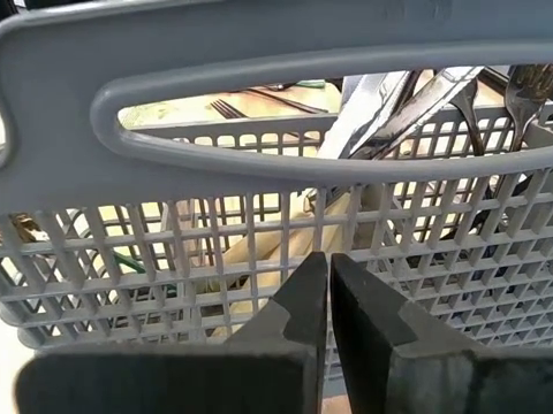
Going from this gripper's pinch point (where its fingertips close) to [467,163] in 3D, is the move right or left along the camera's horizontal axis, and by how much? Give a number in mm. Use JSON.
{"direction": "right", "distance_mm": 41}

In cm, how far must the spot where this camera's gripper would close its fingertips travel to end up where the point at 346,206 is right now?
2.8

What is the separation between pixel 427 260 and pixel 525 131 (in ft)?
0.395

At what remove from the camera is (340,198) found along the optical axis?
0.418ft

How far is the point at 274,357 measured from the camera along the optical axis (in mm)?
35

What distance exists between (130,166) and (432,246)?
108 millimetres

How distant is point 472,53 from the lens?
0.088m

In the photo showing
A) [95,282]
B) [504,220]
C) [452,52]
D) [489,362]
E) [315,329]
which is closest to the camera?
[489,362]

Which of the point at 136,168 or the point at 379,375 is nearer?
the point at 379,375

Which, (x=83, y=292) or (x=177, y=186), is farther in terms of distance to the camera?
(x=83, y=292)

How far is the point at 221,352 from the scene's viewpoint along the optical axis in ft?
0.114

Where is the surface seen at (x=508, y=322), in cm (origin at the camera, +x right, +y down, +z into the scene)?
(11.8, 5.9, 18.3)

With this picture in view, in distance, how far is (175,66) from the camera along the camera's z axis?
83mm

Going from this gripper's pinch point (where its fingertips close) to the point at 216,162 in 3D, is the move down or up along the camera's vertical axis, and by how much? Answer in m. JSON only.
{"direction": "up", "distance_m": 0.029}

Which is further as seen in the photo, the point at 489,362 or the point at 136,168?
the point at 136,168

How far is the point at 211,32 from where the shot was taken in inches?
3.11

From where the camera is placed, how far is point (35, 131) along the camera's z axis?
0.287ft

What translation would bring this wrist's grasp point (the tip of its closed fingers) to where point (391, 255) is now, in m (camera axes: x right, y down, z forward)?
(0.027, 0.000, 0.029)

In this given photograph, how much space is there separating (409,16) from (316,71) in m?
0.024

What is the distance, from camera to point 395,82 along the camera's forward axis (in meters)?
0.127

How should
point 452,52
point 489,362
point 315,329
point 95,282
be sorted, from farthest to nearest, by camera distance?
point 95,282, point 452,52, point 315,329, point 489,362

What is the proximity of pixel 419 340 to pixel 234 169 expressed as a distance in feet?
0.199

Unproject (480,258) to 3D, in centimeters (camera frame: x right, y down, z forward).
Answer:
(8.4, 2.1, 15.0)

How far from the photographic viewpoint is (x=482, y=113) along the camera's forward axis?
20.4 centimetres

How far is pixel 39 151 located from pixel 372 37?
8.2 cm

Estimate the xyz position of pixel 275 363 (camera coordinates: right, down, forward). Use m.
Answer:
(0.000, 0.014, 0.034)
